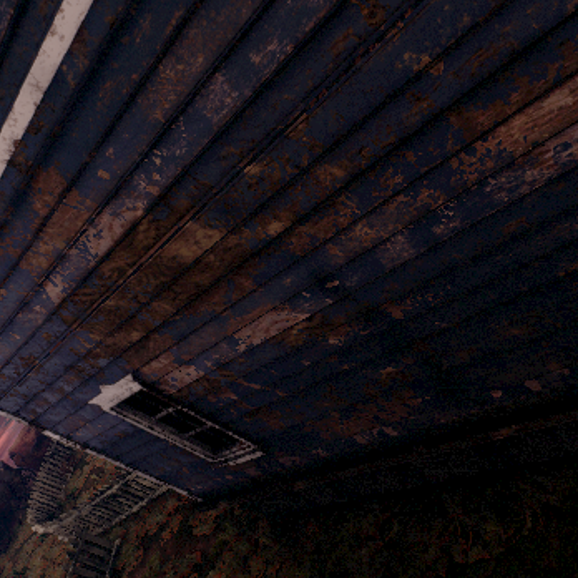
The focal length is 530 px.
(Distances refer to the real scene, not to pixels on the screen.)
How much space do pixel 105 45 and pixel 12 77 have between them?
2.09 feet

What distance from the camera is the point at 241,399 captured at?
5.20 metres

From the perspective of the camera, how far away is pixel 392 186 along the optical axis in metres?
2.83

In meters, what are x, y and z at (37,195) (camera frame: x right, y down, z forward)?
(-1.57, -0.60, 3.70)

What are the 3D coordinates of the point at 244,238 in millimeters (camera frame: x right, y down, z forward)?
(-255, -322, 3472)

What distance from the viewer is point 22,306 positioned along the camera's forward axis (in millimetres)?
4838

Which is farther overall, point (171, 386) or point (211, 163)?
point (171, 386)

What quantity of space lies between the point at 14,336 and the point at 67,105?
2.97 m

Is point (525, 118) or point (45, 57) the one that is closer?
point (525, 118)

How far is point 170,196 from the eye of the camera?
3.39 meters

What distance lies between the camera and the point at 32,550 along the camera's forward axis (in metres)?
17.5

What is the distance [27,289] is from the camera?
4.61 m

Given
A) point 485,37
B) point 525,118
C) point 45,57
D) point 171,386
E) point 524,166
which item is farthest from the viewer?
point 171,386

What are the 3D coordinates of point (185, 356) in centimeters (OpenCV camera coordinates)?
(-86, 59, 481)

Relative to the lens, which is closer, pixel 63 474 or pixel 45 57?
pixel 45 57

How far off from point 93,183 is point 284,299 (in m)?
1.40

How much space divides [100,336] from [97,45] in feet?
9.08

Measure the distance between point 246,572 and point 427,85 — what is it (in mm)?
7705

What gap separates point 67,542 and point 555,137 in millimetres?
16557

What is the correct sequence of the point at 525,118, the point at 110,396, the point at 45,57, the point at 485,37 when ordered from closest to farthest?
the point at 485,37, the point at 525,118, the point at 45,57, the point at 110,396

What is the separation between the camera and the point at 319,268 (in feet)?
11.4

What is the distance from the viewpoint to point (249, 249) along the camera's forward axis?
353 cm

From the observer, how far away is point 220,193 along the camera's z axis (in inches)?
127
